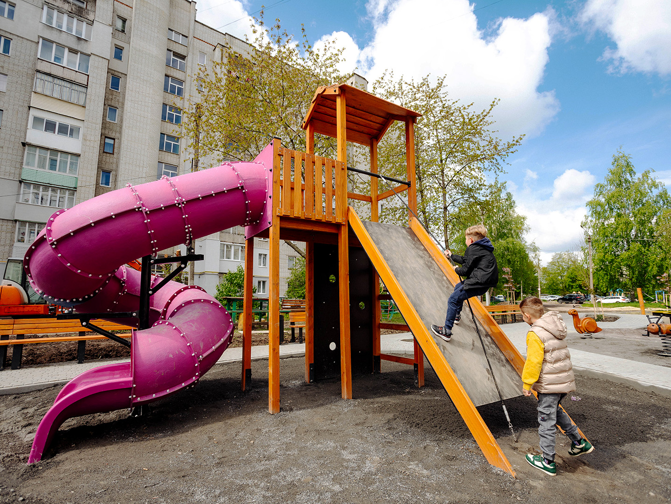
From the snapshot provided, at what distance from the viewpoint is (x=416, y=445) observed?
3598 millimetres

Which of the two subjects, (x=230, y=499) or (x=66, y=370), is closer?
(x=230, y=499)

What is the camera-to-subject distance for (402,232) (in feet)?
19.4

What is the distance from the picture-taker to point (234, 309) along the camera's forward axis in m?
15.6

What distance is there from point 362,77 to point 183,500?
112ft

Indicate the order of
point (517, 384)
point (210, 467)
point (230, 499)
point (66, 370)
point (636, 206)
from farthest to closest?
point (636, 206) → point (66, 370) → point (517, 384) → point (210, 467) → point (230, 499)

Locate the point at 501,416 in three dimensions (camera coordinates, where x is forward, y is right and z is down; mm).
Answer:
(4471, 2104, 2082)

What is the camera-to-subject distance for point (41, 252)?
3.90m

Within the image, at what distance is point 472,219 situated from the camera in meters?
17.1

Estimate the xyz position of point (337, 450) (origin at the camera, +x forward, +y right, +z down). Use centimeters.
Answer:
(353, 2, 197)

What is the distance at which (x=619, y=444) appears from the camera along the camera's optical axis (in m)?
3.62

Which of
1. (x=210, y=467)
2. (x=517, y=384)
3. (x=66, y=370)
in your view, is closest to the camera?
(x=210, y=467)

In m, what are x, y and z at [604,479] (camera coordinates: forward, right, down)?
(2.88, 2.21, 1.87)

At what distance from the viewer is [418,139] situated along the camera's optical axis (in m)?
16.2

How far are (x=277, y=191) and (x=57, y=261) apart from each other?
2.64 metres

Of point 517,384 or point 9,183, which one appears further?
point 9,183

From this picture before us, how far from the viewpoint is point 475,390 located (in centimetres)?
350

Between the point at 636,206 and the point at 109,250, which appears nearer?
the point at 109,250

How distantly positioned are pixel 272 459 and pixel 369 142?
227 inches

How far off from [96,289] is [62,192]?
928 inches

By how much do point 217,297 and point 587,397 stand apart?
69.2ft

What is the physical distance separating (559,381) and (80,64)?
31.5 meters

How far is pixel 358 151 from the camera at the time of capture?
23.8 m
